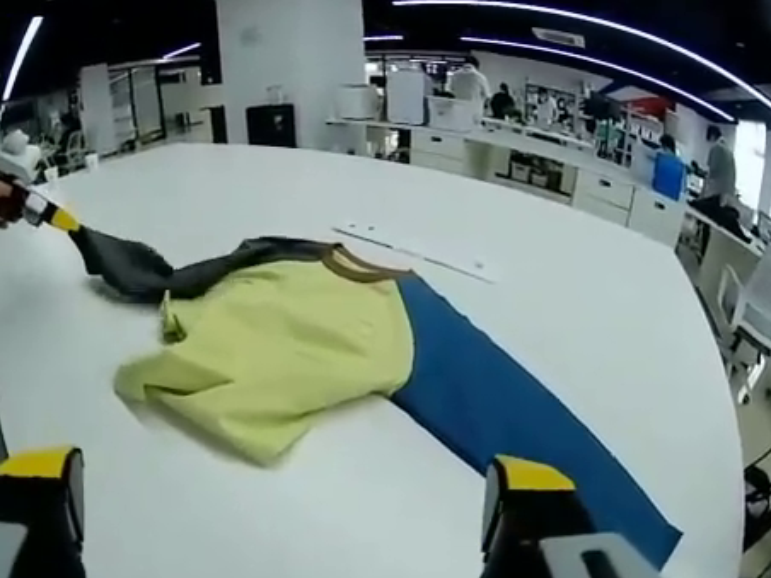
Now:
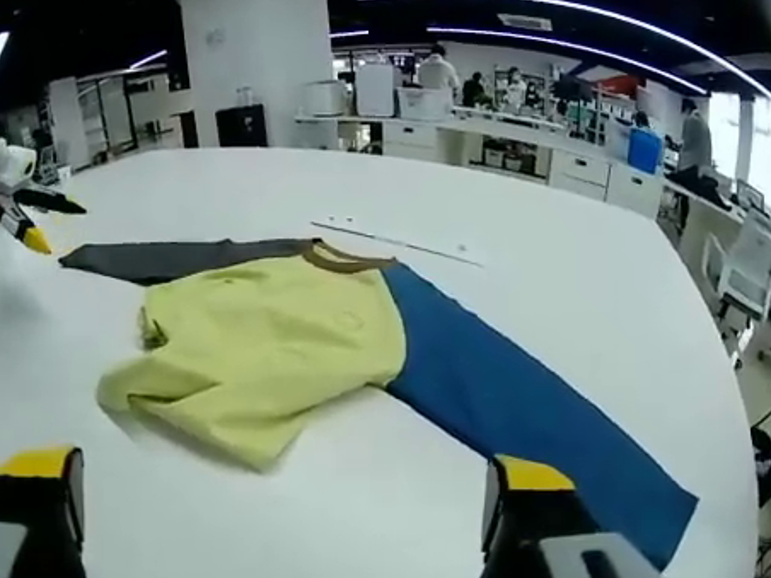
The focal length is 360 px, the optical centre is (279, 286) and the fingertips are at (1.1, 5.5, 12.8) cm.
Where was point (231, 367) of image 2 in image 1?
[244, 365]
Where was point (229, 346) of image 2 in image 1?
[244, 345]
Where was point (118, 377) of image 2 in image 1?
[135, 368]
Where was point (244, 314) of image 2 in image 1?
[261, 315]
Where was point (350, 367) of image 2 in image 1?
[358, 374]
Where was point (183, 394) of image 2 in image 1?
[197, 388]
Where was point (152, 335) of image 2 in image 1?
[171, 329]
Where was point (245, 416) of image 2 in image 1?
[254, 413]
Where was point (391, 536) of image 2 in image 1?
[383, 538]
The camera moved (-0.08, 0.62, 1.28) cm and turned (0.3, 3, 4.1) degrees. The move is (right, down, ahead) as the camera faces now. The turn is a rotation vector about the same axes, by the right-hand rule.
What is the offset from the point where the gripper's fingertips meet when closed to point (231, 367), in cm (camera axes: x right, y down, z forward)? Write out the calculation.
In image 1: (244, 365)
Lens distortion: small
Corrected for the turn = (244, 365) rotated by (-0.3, -3, -4.1) degrees = (231, 370)
Disparity in y = 370 - 367 = 3 px, too small to triangulate
Depth ≈ 29.7 cm
Right of the camera ≈ -4.1 cm
Down from the camera ≈ 6.9 cm
From the fingertips = (right, down, depth) - fingertips = (-4.1, 6.9, 29.7) - (1.1, 5.5, 12.8) = (-5.2, 1.4, 16.9) cm
Between the fingers? no
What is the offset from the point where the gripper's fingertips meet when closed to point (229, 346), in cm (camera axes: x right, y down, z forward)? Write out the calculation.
In image 1: (244, 345)
Lens distortion: small
Corrected for the turn = (244, 345) rotated by (-0.3, -3, -4.1) degrees = (229, 350)
Disparity in y = 350 - 346 = 4 px, too small to triangulate
Depth ≈ 32.5 cm
Right of the camera ≈ -4.6 cm
Down from the camera ≈ 5.6 cm
From the fingertips = (right, down, depth) - fingertips = (-4.6, 5.6, 32.5) - (1.1, 5.5, 12.8) = (-5.7, 0.1, 19.7) cm
Between the fingers? no
